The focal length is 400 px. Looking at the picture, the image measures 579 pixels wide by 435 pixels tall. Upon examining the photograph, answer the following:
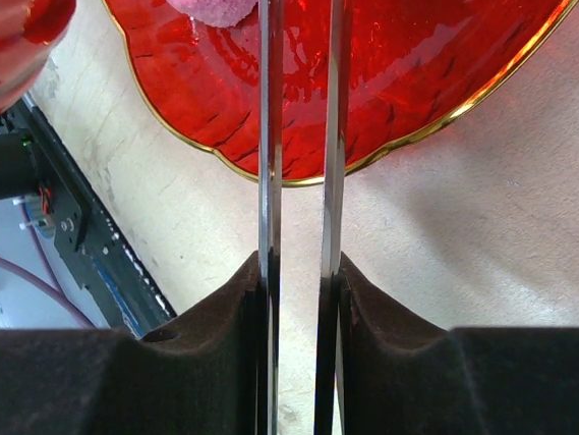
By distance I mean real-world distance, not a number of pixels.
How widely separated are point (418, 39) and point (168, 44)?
5.23 inches

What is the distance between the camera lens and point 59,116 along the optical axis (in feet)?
1.234

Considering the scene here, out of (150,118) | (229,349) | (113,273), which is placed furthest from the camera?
(113,273)

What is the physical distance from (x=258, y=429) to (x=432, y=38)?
136mm

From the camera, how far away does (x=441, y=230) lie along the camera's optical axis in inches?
6.31

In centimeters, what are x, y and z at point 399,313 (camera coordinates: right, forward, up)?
(2.4, 8.6, -2.1)

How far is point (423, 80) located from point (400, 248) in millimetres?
72

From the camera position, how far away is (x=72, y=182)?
1.256 feet

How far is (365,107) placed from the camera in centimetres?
15.4

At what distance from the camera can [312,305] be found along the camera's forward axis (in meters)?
0.221

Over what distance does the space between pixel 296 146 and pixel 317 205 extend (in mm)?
42

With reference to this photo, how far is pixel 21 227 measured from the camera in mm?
486

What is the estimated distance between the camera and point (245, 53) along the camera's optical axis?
198mm

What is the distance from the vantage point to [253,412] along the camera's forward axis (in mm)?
96

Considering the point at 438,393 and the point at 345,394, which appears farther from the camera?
the point at 345,394

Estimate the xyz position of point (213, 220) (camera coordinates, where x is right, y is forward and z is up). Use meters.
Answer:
(-0.049, 0.261, -0.002)

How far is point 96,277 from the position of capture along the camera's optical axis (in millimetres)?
403

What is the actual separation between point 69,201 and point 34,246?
17.3 centimetres

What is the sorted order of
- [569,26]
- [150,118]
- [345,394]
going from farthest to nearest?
[150,118] > [569,26] > [345,394]

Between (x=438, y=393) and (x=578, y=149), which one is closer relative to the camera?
(x=438, y=393)

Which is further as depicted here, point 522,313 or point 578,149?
point 522,313

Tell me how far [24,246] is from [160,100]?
0.444 metres

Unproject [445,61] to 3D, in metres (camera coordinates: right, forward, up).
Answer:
(0.052, 0.131, 0.052)
